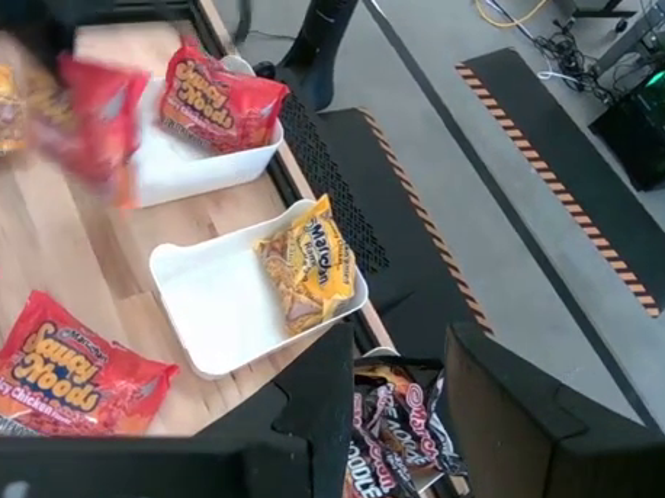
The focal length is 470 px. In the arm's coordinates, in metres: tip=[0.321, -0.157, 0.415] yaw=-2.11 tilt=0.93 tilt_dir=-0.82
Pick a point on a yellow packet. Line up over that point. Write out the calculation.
Yellow packet: at (308, 256)
Going straight down, the gripper lands at: (218, 484)
Offset right in the image ≈ 0.052 m
Offset up in the image ≈ 0.214 m
Image right, in the arm's axes = (cos(yaw), sin(yaw)) = (cos(-2.11), sin(-2.11)) = (-0.513, -0.858)
Image up, in the arm's axes = (-sin(yaw), cos(yaw)) = (0.858, -0.513)
Move = offset right × image right + offset up × image up = 0.052 × (-0.513, -0.858) + 0.214 × (0.858, -0.513) = (0.157, -0.154) m
New position = tip + move = (0.321, -0.157) + (0.157, -0.154) = (0.478, -0.311) m
Distance to move = √(0.157² + (-0.154)²) = 0.220 m
Lined up before the move (within 0.02 m)? 0.220 ≥ 0.02, so no
